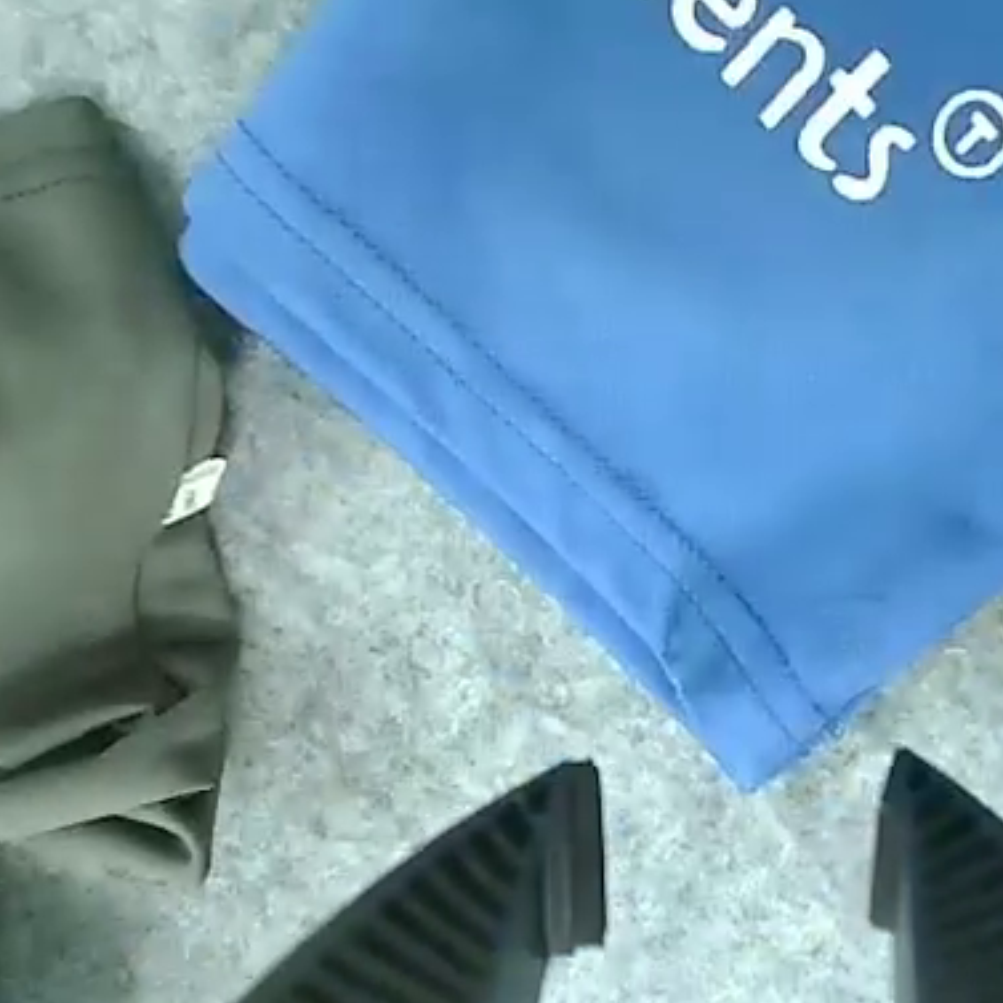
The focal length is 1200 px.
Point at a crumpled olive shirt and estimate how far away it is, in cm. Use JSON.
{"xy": [14, 466], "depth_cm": 18.3}
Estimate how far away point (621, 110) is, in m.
0.189
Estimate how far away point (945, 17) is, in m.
0.182
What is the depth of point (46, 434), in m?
0.185
